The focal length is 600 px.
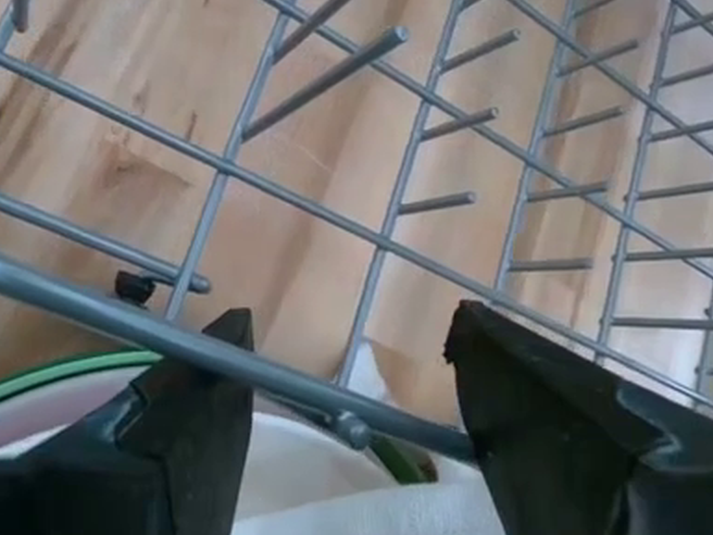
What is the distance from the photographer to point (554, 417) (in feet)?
0.250

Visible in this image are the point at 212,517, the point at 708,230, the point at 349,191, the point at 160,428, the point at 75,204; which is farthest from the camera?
the point at 708,230

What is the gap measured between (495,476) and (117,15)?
0.649 ft

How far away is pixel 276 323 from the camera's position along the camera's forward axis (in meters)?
0.238

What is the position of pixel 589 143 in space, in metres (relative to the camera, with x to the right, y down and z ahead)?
(0.120, -0.065, 0.323)

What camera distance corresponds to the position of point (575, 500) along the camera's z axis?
0.239 feet

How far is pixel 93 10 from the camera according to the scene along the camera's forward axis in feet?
0.661

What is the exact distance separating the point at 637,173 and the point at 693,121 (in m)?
0.066

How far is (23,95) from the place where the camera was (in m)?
0.190

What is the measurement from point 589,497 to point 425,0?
25.1 cm

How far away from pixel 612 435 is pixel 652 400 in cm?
1.2

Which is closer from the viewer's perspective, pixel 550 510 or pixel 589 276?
pixel 550 510

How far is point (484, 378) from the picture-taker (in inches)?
3.72

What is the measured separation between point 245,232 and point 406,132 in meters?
0.088

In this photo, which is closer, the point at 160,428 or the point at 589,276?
the point at 160,428

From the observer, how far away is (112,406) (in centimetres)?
6.7

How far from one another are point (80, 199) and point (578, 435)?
18.2 cm

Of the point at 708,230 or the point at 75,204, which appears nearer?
the point at 75,204

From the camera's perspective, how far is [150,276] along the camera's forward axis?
0.207 metres

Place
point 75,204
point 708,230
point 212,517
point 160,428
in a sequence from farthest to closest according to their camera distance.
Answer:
point 708,230 → point 75,204 → point 212,517 → point 160,428

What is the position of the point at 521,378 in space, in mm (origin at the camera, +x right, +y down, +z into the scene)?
(22, 15, 84)

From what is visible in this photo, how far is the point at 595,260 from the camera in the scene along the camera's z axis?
324mm

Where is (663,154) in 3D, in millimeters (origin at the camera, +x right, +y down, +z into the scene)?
(171, -64, 353)
